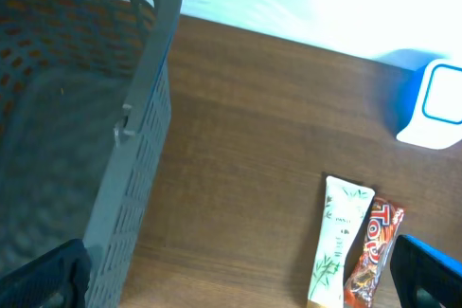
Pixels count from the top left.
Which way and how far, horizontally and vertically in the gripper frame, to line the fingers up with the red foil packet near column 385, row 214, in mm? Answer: Move the gripper 220 millimeters to the right and 230 millimeters down.
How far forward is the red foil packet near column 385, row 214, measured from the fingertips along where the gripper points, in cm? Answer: It's 30.8 centimeters.
